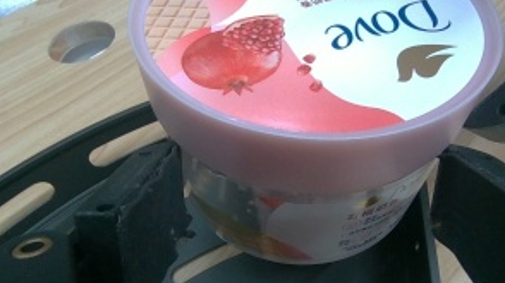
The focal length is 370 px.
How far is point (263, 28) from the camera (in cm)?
8.3
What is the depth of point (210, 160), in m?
0.080
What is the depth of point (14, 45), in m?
0.283
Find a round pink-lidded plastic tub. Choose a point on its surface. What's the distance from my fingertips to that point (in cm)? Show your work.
Where the fingertips would meet: at (306, 179), depth ≈ 11.4 cm
Round pink-lidded plastic tub: at (318, 54), depth ≈ 7.9 cm
Forward = object depth - fingertip depth = 7.9 - 11.4 = -3.5 cm
Right of the fingertips ≈ 0.0 cm
Down from the fingertips ≈ -2.9 cm
Total distance = √(forward² + right² + down²) = √((-3.5)² + 0.0² + (-2.9)²) = 4.5 cm
